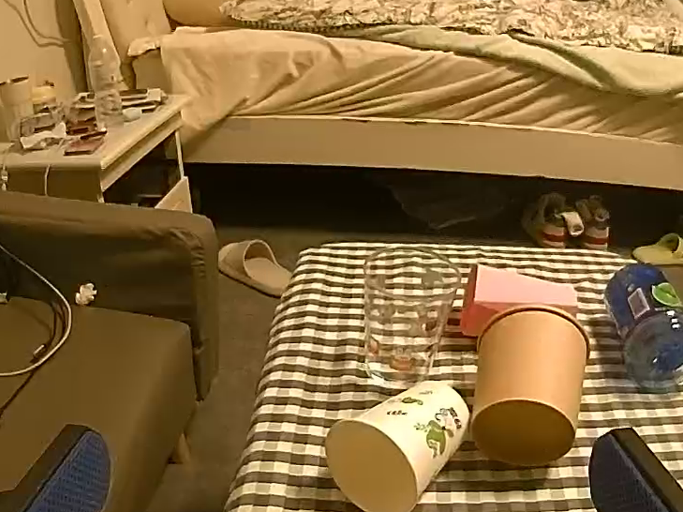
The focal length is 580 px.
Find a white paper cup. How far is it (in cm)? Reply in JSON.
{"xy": [383, 455], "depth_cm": 33.0}
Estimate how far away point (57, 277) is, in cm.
90.0
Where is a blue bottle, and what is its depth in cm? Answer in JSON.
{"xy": [660, 337], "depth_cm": 42.6}
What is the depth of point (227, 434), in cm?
105.0
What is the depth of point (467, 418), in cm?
37.4
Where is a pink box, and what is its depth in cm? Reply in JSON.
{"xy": [493, 290], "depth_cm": 47.4}
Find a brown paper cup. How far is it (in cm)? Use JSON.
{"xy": [535, 350], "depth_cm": 37.7}
